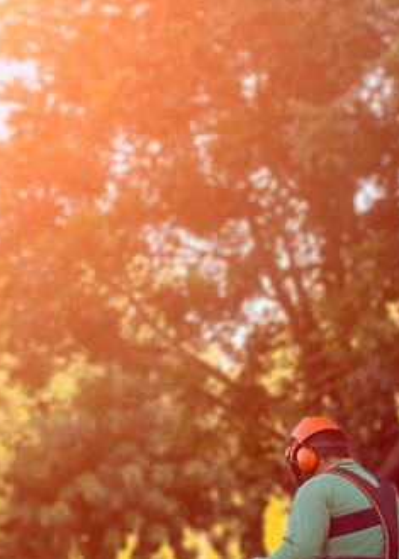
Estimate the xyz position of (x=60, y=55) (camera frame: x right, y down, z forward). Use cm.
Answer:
(-213, -342, 2505)

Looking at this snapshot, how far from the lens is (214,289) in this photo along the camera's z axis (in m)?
25.4

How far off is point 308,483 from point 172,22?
16404mm

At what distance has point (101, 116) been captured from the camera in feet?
76.9

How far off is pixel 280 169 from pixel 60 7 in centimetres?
456

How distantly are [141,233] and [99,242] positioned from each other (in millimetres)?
1752

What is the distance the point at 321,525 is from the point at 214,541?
37565 millimetres

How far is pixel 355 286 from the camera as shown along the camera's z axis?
2184cm

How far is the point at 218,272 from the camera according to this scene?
2570 cm

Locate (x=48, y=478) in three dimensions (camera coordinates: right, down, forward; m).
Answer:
(-3.61, 4.73, 38.53)

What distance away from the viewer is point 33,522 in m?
39.2

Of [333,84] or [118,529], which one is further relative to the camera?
[118,529]

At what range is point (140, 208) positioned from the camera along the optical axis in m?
24.0

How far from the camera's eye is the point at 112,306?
25037 mm

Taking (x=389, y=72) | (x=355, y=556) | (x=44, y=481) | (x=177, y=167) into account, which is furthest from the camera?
(x=44, y=481)

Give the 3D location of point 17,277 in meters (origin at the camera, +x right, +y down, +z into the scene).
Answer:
(-2.66, -0.02, 23.80)

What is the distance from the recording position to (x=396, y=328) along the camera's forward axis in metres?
21.7

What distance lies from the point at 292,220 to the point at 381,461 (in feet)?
13.7

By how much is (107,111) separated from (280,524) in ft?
137

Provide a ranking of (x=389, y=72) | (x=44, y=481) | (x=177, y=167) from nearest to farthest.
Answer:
(x=389, y=72) < (x=177, y=167) < (x=44, y=481)

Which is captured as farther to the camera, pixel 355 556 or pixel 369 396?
pixel 369 396

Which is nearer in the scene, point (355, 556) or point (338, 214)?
point (355, 556)

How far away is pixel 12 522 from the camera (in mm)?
39150
